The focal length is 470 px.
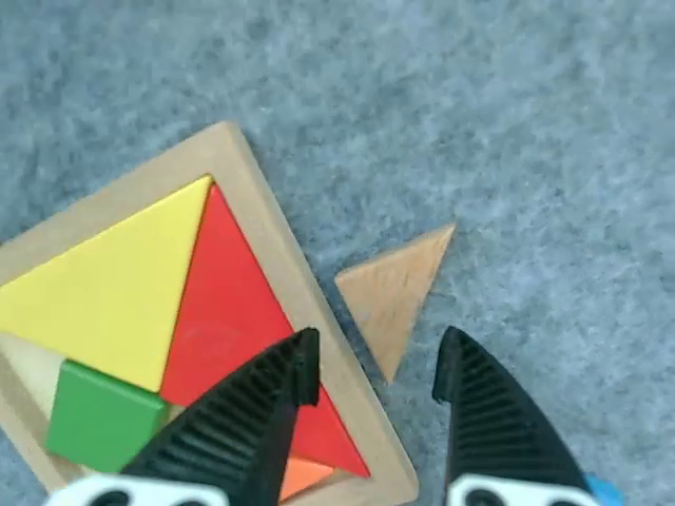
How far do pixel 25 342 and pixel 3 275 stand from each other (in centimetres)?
2.4

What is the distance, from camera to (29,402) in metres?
0.16

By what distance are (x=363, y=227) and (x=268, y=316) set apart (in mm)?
36

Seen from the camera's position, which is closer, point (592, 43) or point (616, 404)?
point (592, 43)

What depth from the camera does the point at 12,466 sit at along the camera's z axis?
0.566 ft

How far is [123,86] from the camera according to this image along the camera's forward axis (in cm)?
13.0

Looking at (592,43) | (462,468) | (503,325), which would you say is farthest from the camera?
(503,325)

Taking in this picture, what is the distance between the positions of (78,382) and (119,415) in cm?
1.6

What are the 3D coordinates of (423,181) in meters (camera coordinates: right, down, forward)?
(0.019, -0.019, 0.125)

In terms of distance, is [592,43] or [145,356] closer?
[592,43]

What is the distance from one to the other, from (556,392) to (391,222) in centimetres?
6.8

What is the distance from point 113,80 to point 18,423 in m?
0.12

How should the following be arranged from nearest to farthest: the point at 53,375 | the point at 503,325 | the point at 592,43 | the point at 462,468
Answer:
the point at 462,468 < the point at 592,43 < the point at 503,325 < the point at 53,375

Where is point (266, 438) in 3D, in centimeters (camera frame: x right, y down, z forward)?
(-1.5, 3.4, 8.7)

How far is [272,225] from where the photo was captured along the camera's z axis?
12.5 cm

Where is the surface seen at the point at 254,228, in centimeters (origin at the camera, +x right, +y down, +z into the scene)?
(-2.5, -0.7, 12.6)

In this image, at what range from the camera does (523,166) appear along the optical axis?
0.394 feet

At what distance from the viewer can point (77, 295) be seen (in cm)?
13.9

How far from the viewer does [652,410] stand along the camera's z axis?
133mm

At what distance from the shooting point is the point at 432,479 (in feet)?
0.49

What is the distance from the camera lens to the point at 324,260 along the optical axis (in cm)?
13.4

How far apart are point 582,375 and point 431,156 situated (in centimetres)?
7.4

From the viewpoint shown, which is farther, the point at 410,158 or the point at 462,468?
the point at 410,158
